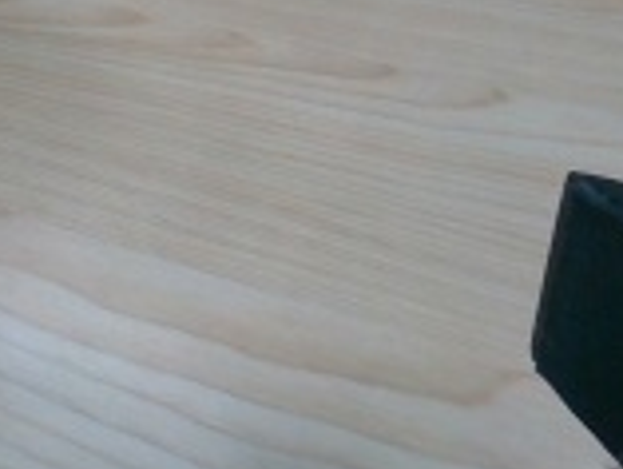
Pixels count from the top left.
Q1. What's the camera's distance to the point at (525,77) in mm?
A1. 282 mm

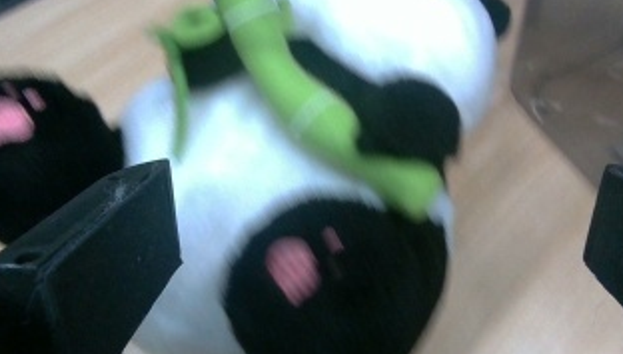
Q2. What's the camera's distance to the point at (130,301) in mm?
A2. 72 mm

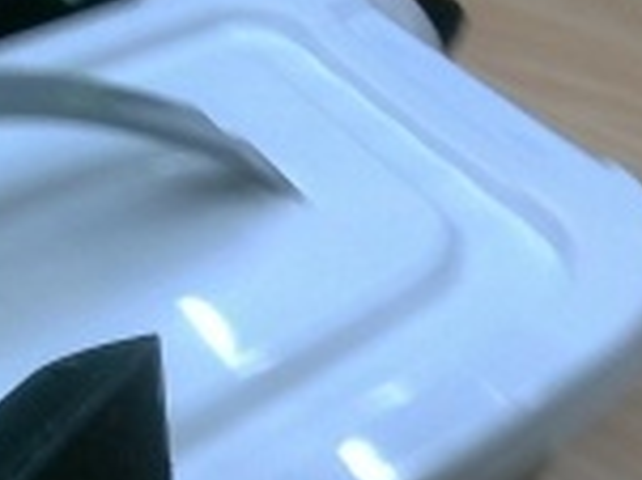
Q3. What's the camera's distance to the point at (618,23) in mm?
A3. 485 mm

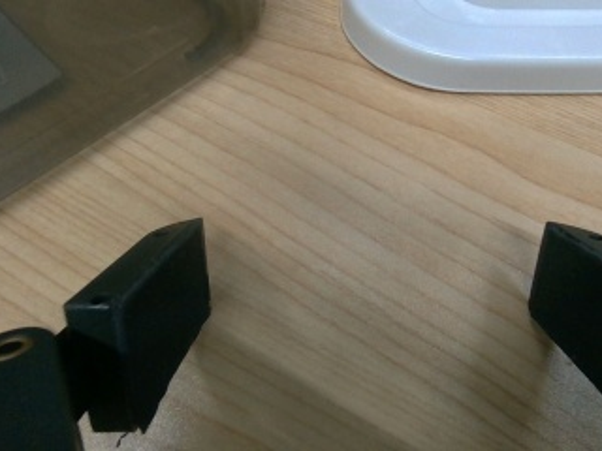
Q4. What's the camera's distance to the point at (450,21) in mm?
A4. 132 mm

